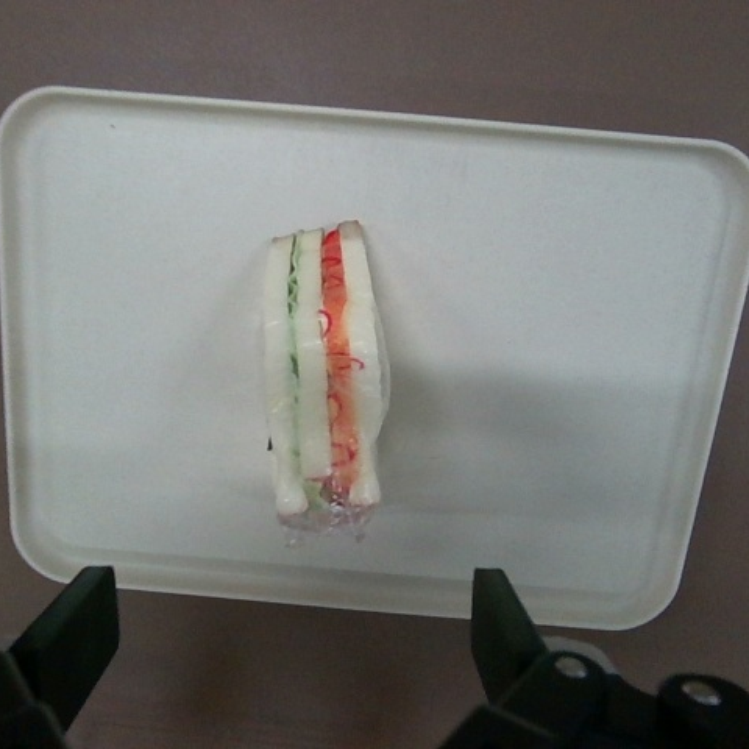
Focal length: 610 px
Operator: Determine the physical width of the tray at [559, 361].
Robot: 26.8 cm
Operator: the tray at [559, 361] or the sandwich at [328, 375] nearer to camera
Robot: the sandwich
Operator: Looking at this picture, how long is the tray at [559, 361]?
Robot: 38.3 cm
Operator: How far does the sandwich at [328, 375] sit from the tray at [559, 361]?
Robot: 13.6 cm
